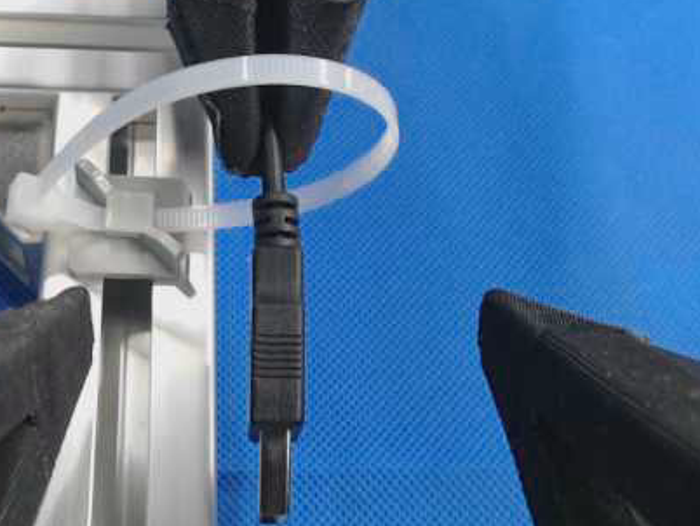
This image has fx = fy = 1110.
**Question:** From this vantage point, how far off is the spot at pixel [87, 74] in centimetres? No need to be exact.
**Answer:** 21 cm

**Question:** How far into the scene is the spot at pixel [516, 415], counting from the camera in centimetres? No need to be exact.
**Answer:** 14 cm

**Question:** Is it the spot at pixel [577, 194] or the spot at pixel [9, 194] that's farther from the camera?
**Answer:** The spot at pixel [577, 194]

